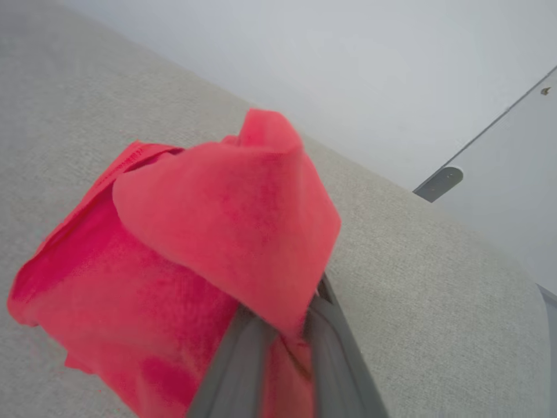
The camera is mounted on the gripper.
Query: quick check: the spot at pixel (301, 35) or the spot at pixel (144, 123) closer to cam?
Result: Going with the spot at pixel (144, 123).
Query: Need depth of the spot at pixel (439, 302) from the camera.
Result: Somewhere near 26.9cm.
Query: Give the depth of the spot at pixel (394, 36) relative to the camera.
Result: The camera is 38.0cm from the spot at pixel (394, 36).
Query: depth from camera for the spot at pixel (475, 62)
Result: 35.8cm from the camera.
